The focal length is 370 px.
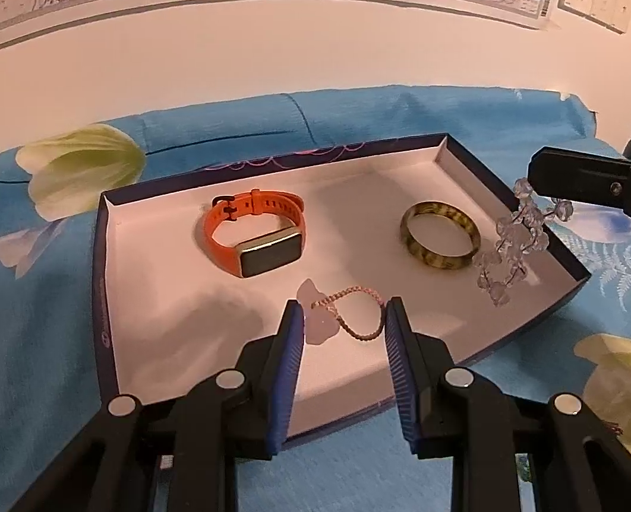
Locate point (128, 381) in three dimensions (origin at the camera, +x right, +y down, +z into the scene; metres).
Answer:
(-0.100, 0.069, 0.168)

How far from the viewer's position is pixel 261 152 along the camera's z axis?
313mm

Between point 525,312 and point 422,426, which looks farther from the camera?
point 525,312

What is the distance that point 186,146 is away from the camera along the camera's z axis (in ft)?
0.95

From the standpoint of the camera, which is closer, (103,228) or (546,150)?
(546,150)

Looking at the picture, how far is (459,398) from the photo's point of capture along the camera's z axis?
0.07 metres

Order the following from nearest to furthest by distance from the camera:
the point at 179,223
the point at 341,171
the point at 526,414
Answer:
the point at 526,414 < the point at 179,223 < the point at 341,171

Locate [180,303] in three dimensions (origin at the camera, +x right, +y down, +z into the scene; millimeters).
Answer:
(-80, 29, 205)

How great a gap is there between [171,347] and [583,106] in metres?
0.69

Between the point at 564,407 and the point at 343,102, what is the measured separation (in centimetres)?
31.8

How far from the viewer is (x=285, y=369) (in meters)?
0.09

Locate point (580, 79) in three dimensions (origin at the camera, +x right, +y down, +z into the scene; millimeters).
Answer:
(444, -287, 441)

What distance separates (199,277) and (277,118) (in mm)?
165

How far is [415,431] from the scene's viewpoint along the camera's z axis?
0.234 feet

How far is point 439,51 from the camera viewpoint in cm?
33.4

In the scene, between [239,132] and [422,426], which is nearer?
[422,426]

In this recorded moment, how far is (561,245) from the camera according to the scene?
0.22 meters

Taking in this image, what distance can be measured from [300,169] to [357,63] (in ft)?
0.45

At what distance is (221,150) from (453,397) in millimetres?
281

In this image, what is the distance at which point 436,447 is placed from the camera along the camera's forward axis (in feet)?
0.23

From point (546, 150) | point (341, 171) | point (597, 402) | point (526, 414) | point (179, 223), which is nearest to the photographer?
point (526, 414)

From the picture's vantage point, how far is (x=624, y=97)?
20.79 inches

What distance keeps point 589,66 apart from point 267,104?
0.55 metres
